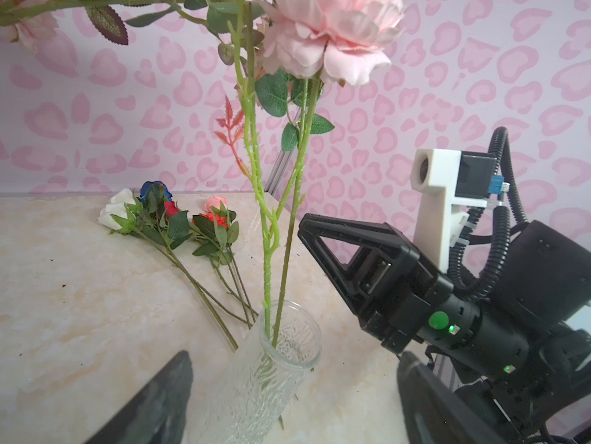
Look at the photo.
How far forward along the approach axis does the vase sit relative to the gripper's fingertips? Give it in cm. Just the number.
8.0
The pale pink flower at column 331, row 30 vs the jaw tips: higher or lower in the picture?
higher
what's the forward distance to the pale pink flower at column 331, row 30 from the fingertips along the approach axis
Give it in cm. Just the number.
8.2
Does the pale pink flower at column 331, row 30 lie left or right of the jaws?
right
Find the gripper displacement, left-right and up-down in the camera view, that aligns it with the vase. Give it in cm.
left by 5.4, down by 18.6
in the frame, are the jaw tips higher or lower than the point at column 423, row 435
higher
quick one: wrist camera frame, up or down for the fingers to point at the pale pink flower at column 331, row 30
up
